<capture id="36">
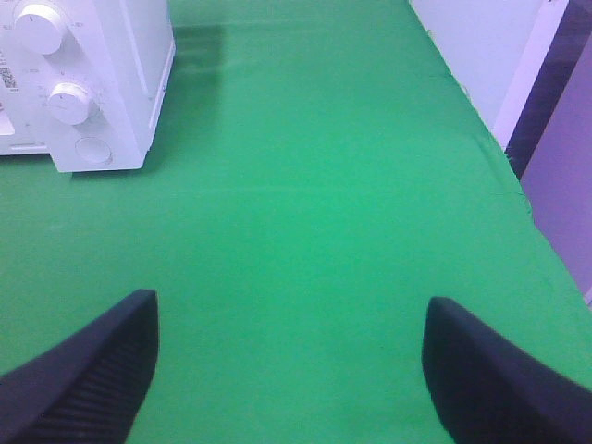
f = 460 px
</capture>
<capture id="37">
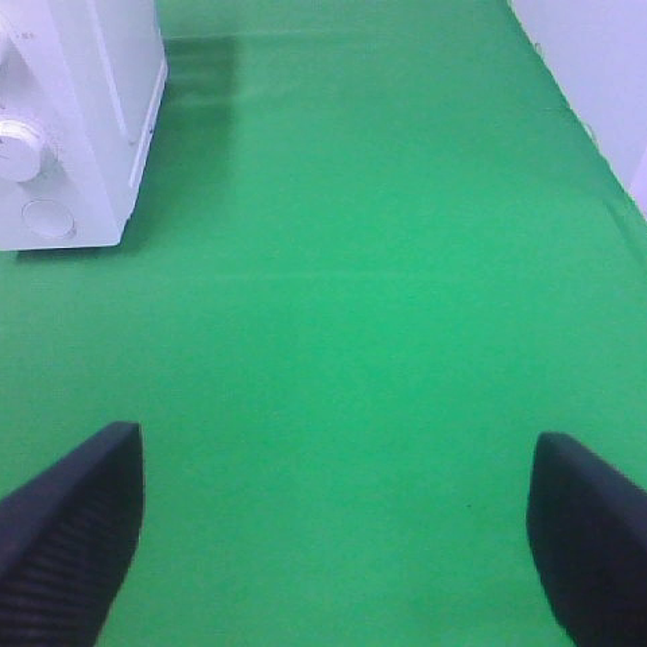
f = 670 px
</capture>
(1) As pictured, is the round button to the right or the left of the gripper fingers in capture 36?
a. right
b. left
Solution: b.
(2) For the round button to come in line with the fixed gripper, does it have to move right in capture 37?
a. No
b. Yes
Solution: b.
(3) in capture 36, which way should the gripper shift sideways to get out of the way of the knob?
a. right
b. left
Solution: a.
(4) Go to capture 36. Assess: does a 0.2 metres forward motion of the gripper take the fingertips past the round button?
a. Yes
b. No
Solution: b.
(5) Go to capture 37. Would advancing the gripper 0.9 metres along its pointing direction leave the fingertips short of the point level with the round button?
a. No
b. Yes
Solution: a.
